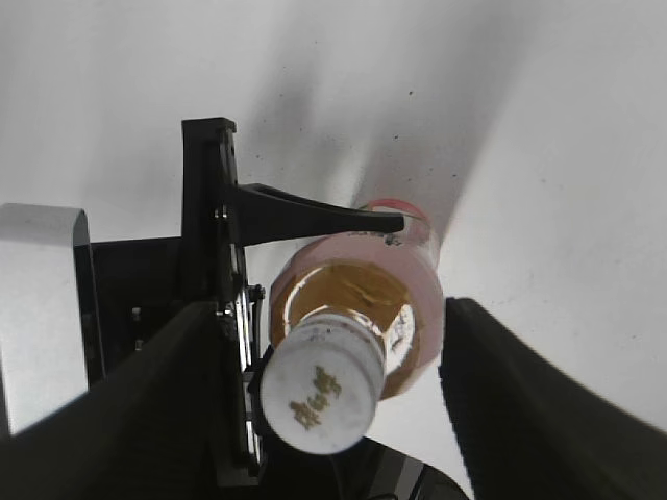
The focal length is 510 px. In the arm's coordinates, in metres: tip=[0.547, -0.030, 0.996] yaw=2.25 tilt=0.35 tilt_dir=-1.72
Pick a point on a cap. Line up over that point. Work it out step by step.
Cap: at (319, 393)
Spot straight below the gripper: (331, 338)
Gap right in the picture: about -0.002 m
Gap up in the picture: about -0.010 m
Picture right, in the arm's axes = (cos(yaw), sin(yaw)) = (cos(2.25), sin(2.25)) = (-0.628, 0.778)
Picture up, in the arm's axes = (-sin(yaw), cos(yaw)) = (-0.778, -0.628)
Move = gap right * picture right + gap up * picture up = -0.002 * (-0.628, 0.778) + (-0.010) * (-0.778, -0.628) = (0.009, 0.005) m
Target = tip + move = (0.547, -0.030) + (0.009, 0.005) = (0.556, -0.025) m
Length of the move = sqrt(0.009^2 + 0.005^2) = 0.010 m
Lined up before the move (within 0.02 m)? 0.010 < 0.02, so yes
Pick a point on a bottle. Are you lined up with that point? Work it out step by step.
Bottle: at (361, 297)
Spot straight below the gripper: (331, 338)
Gap right in the picture: about 0.003 m
Gap up in the picture: about 0.002 m
Picture right, in the arm's axes = (cos(yaw), sin(yaw)) = (cos(2.25), sin(2.25)) = (-0.628, 0.778)
Picture up, in the arm's axes = (-sin(yaw), cos(yaw)) = (-0.778, -0.628)
Move = gap right * picture right + gap up * picture up = 0.003 * (-0.628, 0.778) + 0.002 * (-0.778, -0.628) = (-0.003, 0.001) m
Target = tip + move = (0.547, -0.030) + (-0.003, 0.001) = (0.544, -0.029) m
Length of the move = sqrt((-0.003)^2 + 0.001^2) = 0.003 m
Lined up (within 0.02 m)? 0.003 < 0.02, so yes
